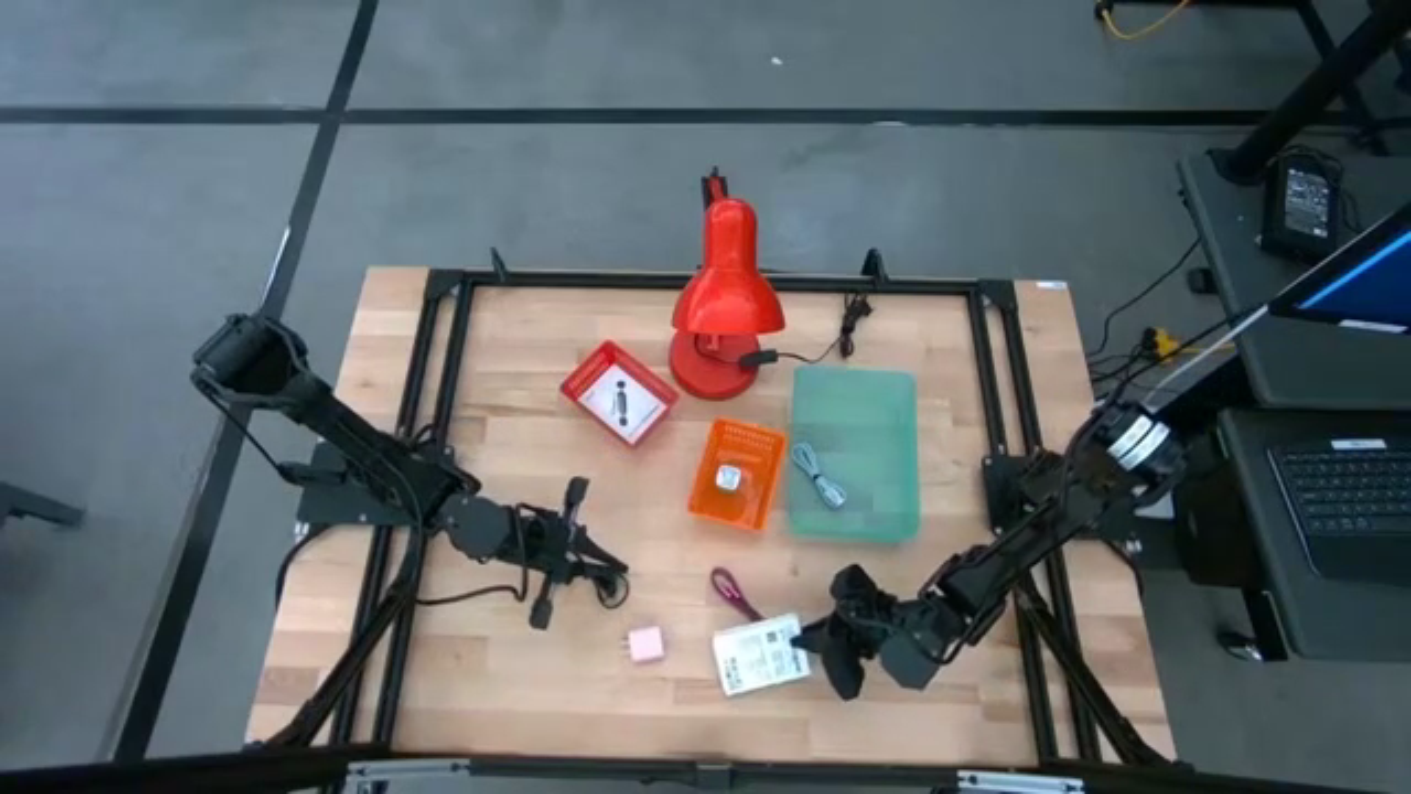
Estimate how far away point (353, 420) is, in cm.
74.2
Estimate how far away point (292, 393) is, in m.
0.703
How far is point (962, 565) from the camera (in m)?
0.793
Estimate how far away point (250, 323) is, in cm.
71.4
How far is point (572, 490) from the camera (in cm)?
84.8
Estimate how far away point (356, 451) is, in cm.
74.8
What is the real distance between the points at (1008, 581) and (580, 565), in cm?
48.3
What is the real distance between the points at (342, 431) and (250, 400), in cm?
8.9
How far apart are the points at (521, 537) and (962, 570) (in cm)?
50.6
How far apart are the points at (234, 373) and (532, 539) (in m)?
0.346
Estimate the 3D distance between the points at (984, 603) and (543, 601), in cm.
49.9
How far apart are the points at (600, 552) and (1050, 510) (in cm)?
50.0
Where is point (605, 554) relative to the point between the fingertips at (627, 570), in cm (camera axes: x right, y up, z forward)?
-2.5, 2.2, -1.3
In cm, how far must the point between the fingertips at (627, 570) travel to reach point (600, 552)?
4.2
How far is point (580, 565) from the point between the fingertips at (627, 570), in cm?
6.3
